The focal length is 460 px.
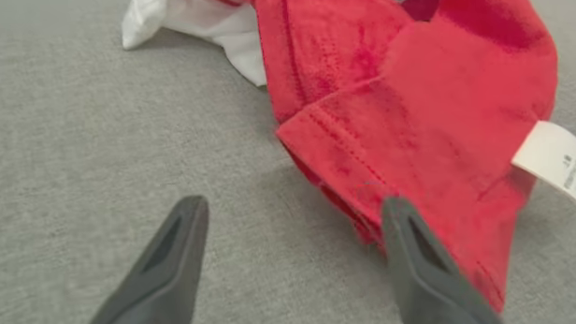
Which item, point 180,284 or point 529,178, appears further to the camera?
point 529,178

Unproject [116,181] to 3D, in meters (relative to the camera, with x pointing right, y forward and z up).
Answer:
(-0.066, 0.179, -0.008)

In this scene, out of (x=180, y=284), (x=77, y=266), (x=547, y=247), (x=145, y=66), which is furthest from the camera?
(x=145, y=66)

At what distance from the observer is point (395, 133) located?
6.00 inches

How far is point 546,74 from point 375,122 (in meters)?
0.09

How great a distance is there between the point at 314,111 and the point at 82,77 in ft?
0.44

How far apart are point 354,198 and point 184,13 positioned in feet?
0.52

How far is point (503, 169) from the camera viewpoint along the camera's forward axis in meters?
0.16

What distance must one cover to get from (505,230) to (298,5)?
121mm

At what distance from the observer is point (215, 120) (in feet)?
0.70

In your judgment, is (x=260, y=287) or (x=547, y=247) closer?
(x=260, y=287)

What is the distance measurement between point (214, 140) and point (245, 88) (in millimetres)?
45

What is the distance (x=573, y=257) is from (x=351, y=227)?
0.09 m

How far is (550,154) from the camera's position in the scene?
0.16m

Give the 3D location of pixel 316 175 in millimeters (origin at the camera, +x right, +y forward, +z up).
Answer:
(10, 151, -5)

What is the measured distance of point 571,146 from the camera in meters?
0.16

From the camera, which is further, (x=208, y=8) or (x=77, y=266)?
(x=208, y=8)

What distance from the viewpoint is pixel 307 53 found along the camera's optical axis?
188 mm

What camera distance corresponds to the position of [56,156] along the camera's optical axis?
7.31 inches

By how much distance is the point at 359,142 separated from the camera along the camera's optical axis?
0.493 ft

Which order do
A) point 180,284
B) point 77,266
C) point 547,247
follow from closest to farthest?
point 180,284
point 77,266
point 547,247

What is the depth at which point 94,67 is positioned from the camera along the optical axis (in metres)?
0.24

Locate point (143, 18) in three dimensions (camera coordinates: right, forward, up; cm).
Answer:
(-7.6, 24.8, 7.6)
